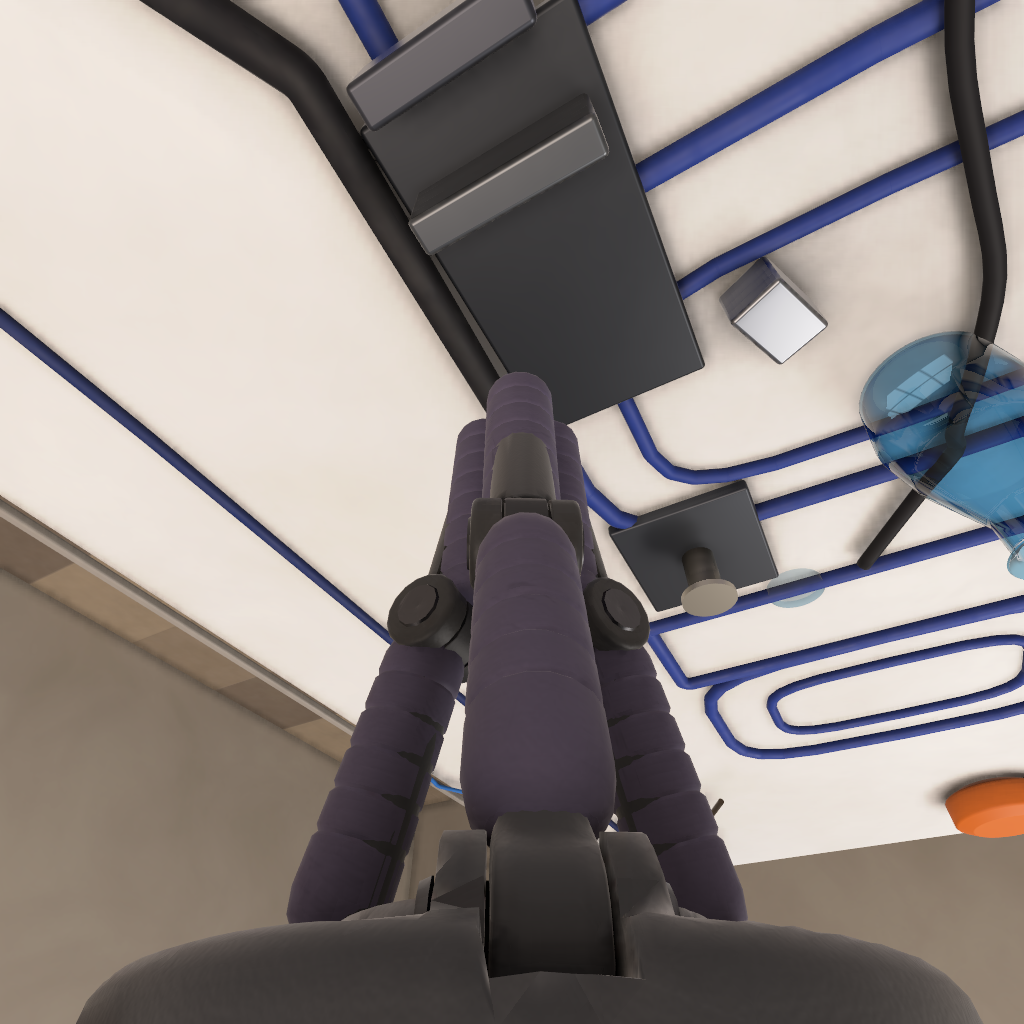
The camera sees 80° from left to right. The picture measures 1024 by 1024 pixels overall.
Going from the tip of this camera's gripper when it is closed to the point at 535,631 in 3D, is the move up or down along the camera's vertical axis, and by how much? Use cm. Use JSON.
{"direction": "down", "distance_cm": 2.4}

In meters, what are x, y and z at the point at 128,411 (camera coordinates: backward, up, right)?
(-0.449, 0.074, -0.283)

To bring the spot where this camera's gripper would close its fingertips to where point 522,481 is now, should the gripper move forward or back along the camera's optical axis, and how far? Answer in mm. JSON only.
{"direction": "back", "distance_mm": 34}

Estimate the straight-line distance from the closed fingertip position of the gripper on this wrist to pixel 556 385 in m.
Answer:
0.30

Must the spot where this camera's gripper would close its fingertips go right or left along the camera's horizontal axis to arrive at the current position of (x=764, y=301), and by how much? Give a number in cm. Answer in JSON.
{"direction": "right", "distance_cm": 14.5}

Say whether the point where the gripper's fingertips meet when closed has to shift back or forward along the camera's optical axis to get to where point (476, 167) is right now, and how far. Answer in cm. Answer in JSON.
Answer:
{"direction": "forward", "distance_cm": 17.1}

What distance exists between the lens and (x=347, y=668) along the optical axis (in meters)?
0.70

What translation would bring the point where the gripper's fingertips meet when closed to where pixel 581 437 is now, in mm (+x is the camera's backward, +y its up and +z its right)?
(-336, 45, 52)

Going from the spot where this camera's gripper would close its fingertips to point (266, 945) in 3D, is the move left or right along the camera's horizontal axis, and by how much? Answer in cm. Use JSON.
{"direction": "left", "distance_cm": 1.7}

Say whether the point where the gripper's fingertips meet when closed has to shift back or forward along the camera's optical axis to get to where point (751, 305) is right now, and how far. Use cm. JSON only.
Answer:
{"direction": "forward", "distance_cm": 22.6}

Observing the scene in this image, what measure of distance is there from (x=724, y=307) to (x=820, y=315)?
55 millimetres

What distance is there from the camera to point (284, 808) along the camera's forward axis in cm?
230.6

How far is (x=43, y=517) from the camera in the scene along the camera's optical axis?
52.7 centimetres

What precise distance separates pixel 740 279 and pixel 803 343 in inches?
2.17

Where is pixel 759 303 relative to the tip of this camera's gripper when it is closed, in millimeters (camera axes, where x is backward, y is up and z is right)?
(-224, 109, 143)

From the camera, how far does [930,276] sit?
0.38 m

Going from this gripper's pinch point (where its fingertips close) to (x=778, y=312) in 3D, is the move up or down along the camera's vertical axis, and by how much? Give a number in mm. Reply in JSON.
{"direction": "up", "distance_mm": 105}

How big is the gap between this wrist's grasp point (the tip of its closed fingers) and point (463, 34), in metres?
0.22

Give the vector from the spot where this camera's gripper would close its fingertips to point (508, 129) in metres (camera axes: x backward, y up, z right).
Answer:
(-0.178, 0.182, -0.003)

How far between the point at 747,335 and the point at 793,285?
0.04 m
